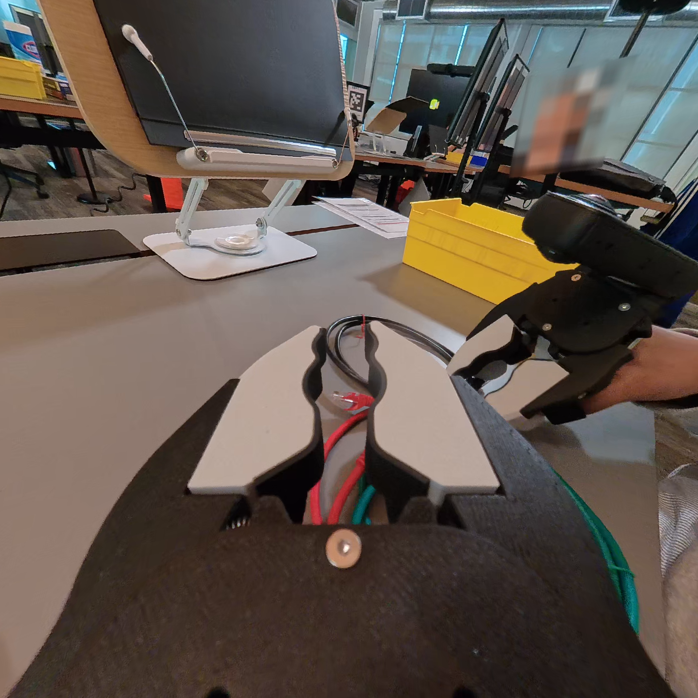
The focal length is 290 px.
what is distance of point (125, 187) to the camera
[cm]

Approx. 297.3 cm.

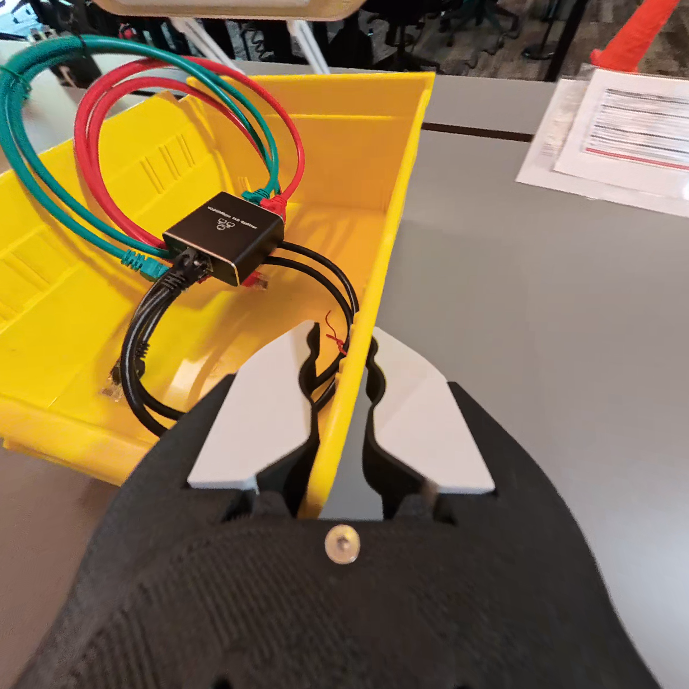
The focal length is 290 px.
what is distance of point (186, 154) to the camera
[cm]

Approx. 25.0 cm.

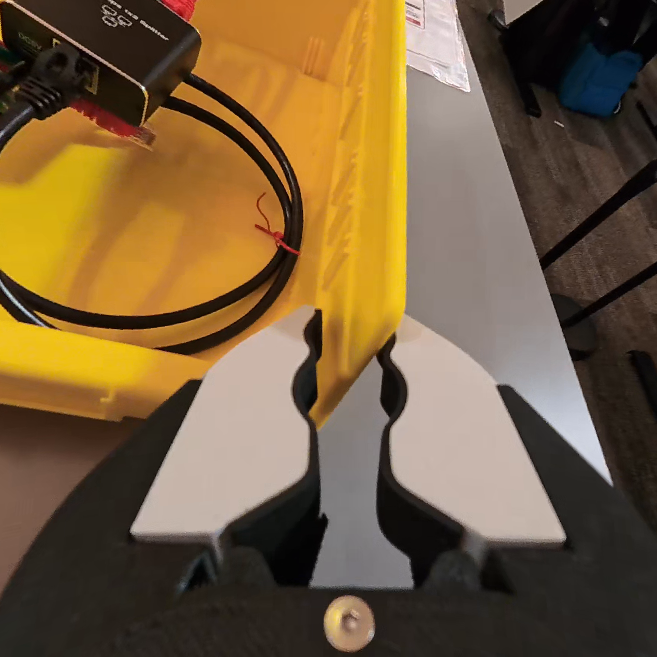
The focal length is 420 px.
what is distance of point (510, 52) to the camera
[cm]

Approx. 221.5 cm.

